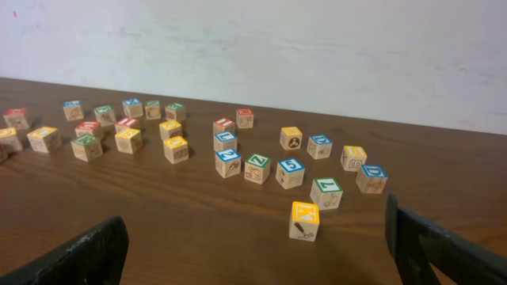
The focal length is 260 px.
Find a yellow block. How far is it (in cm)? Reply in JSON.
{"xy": [305, 219], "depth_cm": 28.4}
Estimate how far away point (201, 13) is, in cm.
54.8
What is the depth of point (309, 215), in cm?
28.8
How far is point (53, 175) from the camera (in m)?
0.372
